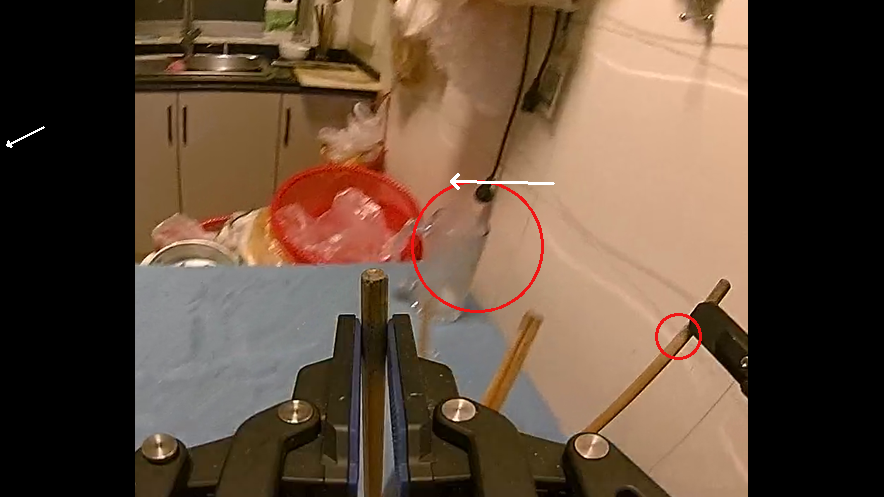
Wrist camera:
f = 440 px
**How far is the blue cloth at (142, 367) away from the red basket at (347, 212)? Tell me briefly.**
Somewhere around 55.1 cm.

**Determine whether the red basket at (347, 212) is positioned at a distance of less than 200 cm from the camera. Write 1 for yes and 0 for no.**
1

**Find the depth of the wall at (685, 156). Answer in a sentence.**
The depth is 46.0 cm.

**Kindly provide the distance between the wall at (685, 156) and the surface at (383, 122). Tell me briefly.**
Roughly 109.2 cm.

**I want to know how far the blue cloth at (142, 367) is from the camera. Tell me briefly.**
Somewhere near 39.9 cm.

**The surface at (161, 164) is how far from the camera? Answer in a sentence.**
Its depth is about 128.5 cm.

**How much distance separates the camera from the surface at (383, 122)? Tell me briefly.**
138.5 cm or so.

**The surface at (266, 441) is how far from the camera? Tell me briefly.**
Roughly 6.8 cm.

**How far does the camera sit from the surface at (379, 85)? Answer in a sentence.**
The camera is 141.1 cm from the surface at (379, 85).

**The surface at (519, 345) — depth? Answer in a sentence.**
It's roughly 35.5 cm from the lens.

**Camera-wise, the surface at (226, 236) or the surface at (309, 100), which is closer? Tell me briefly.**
Should be the surface at (226, 236).

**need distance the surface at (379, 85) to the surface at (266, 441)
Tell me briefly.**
Looks like 148.0 cm.

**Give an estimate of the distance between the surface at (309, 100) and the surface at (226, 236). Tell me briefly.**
Roughly 68.8 cm in a straight line.

